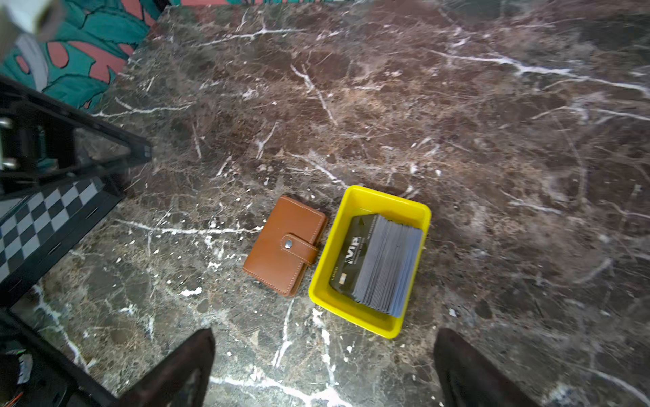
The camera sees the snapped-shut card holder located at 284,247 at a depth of 11.2 inches.
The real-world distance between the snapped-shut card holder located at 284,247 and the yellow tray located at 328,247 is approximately 2.4 inches.
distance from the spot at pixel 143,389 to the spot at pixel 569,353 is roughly 12.8 inches
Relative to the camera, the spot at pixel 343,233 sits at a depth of 11.3 inches.
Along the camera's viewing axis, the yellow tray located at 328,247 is 10.0 inches out.
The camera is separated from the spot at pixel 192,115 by 17.5 inches.
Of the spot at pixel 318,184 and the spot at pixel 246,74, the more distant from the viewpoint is the spot at pixel 246,74.
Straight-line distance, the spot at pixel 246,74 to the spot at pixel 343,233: 14.5 inches.
